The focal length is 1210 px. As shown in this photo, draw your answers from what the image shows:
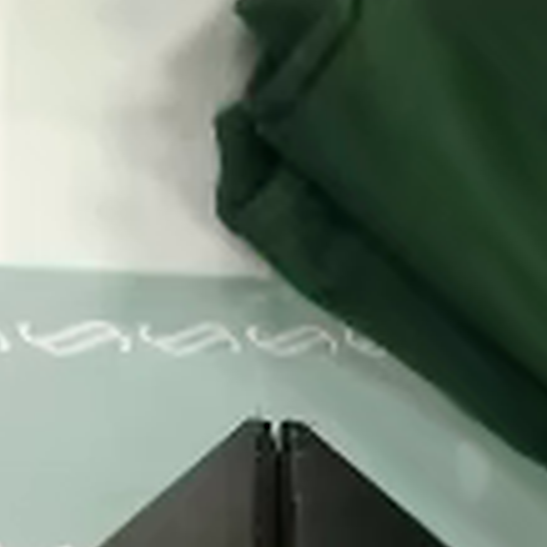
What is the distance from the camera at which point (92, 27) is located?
0.328 m

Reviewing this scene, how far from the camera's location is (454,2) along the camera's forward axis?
1.200 ft

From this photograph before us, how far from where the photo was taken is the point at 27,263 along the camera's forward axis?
1.042ft

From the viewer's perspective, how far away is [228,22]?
35.0 centimetres

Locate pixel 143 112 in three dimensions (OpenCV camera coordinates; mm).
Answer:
(-36, -45, 335)

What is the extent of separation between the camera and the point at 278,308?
1.170 feet

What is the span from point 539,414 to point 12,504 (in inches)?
6.75

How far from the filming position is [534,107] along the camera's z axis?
0.377m

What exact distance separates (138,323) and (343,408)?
0.073 m

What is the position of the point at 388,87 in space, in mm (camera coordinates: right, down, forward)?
(34, -54, 351)

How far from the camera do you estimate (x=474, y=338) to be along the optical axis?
37.7 cm

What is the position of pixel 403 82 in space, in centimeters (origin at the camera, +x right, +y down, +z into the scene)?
(3.8, -5.6, 35.4)

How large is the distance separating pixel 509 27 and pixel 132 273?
141mm

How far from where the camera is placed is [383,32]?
13.93 inches

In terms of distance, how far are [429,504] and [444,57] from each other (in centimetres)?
14.1

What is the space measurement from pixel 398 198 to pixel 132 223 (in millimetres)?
78

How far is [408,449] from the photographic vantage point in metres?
0.380

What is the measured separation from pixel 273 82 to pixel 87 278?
3.08 inches
